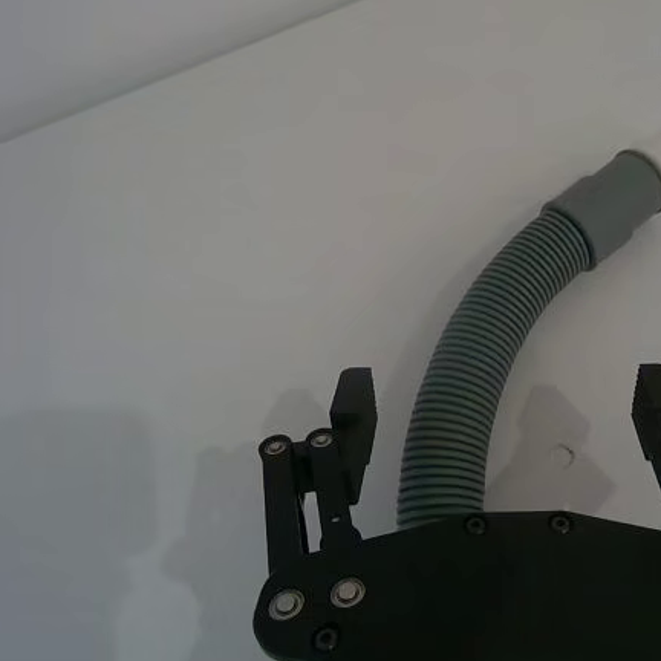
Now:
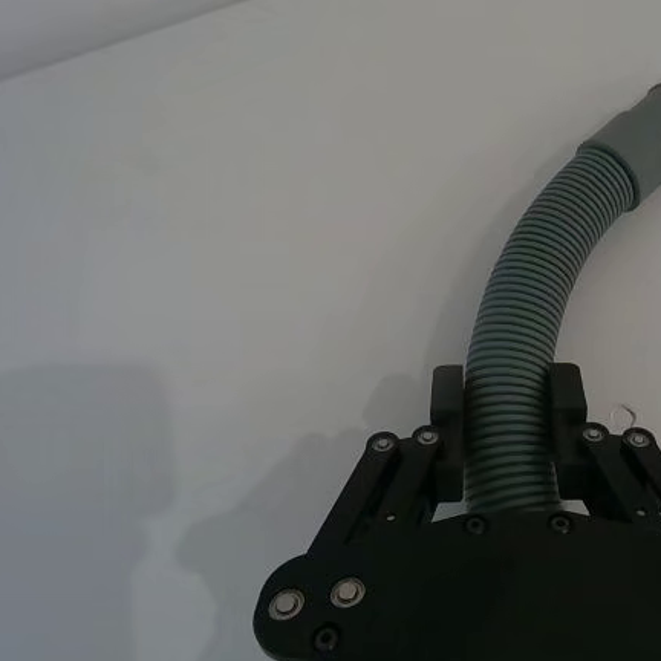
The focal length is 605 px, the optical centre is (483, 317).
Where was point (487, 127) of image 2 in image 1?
[424, 185]
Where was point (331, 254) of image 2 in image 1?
[282, 320]
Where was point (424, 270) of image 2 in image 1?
[372, 328]
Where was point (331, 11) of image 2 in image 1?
[270, 81]
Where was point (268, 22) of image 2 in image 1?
[209, 95]
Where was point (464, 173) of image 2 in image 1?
[405, 231]
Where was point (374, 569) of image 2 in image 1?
on the gripper
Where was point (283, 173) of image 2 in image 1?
[232, 244]
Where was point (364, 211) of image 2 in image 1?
[312, 276]
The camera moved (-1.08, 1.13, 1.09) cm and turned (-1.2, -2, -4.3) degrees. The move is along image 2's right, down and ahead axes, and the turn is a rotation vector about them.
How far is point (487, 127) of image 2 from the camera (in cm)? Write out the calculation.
Same point in image 1: (424, 185)
Lens distortion: small
With the camera's turn undone = (424, 185) rotated by (1.2, 2, 4.3) degrees = (456, 169)
Disparity in y = 169 - 127 = 42 px
Pixels from centre = 169 - 317 = -148 px
Depth = (focal length * move down - pixels from centre * move ahead) / disparity = (605 * 1.13 - (-148) * 1.09) / 42 = (683.65 - (-161.32)) / 42 = 844.97 / 42 = 20.1 cm
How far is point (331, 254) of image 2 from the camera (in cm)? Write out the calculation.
Same point in image 1: (282, 320)
Lens distortion: small
With the camera's turn undone = (282, 320) rotated by (1.2, 2, 4.3) degrees = (306, 293)
Disparity in y = 293 - 254 = 39 px
Pixels from centre = 293 - 317 = -24 px
Depth = (focal length * move down - pixels from centre * move ahead) / disparity = (605 * 1.13 - (-24) * 1.09) / 39 = (683.65 - (-26.16)) / 39 = 709.81 / 39 = 18.2 cm
